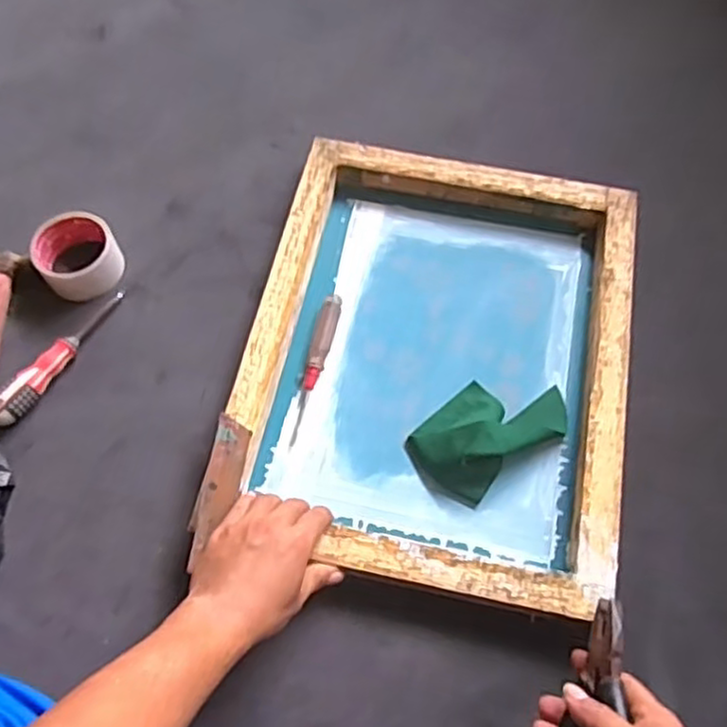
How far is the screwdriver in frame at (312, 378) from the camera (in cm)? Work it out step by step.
Edge pixels: (334, 294), (292, 446)
Physical size ≈ 16.6 cm
Size in the image = √((334 − 292)² + (446 − 294)²) = 158 px
Focal length ≈ 720 px
Distance from the camera = focal length × physical size ÷ size in the image = 720 × 16.6 ÷ 158 = 75.6 cm
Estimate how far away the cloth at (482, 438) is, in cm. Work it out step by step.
Edge pixels: (432, 482), (556, 385)
Physical size ≈ 15.5 cm
Size in the image = √((556 − 432)² + (482 − 385)²) = 157 px
Distance from the camera = focal length × physical size ÷ size in the image = 720 × 15.5 ÷ 157 = 71.1 cm
